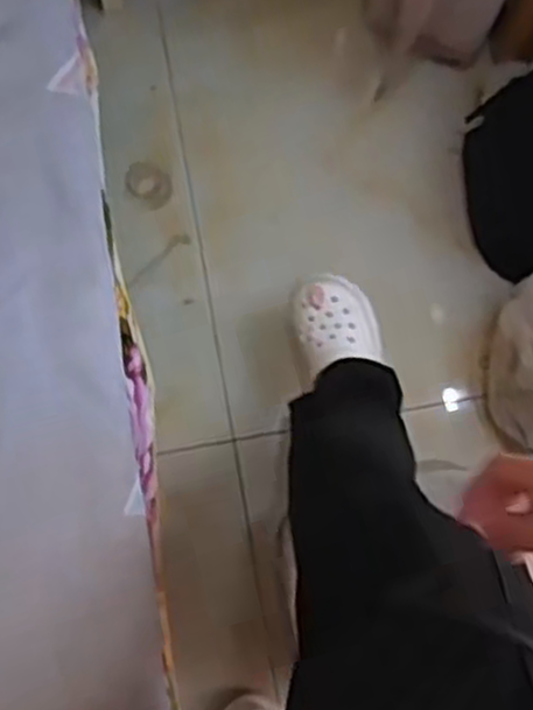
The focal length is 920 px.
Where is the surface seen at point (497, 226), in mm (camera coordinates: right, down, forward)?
(316, -178, 1257)

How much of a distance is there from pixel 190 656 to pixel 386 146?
771 millimetres

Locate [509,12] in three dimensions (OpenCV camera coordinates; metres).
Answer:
(0.327, -0.464, 1.224)

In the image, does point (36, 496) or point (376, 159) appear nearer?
point (36, 496)

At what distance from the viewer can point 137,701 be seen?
2.704ft

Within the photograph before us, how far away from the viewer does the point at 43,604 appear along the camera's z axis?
79.9 centimetres

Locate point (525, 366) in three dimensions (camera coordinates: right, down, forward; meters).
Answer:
(0.328, 0.013, 1.171)

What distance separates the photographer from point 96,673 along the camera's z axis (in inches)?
31.85

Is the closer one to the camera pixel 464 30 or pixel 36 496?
pixel 36 496

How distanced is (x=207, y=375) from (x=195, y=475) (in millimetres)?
139

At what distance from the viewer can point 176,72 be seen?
1348mm

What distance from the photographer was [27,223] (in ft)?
2.867

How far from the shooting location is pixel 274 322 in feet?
4.342

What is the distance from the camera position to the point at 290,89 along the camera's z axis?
135.3cm

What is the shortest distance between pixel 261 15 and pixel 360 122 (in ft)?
0.725

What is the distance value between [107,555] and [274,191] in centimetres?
68.4

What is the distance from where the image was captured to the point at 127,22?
1.326m

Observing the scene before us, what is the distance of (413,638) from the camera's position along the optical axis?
1.808 feet

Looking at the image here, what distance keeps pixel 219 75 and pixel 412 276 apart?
0.417 metres

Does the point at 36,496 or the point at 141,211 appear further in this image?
the point at 141,211

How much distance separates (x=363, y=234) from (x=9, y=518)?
0.739m
